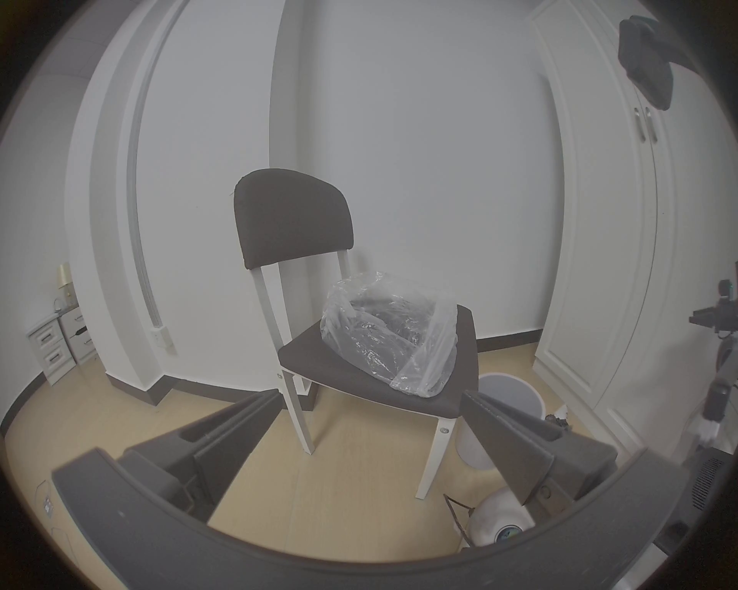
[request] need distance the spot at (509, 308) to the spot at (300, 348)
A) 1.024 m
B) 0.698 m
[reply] A
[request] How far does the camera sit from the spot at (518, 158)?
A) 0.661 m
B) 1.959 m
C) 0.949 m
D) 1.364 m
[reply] A
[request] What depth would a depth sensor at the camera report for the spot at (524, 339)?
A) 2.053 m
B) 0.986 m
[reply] B
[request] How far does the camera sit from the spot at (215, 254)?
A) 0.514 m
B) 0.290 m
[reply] A
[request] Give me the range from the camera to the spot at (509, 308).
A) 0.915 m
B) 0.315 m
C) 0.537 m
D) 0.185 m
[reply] A
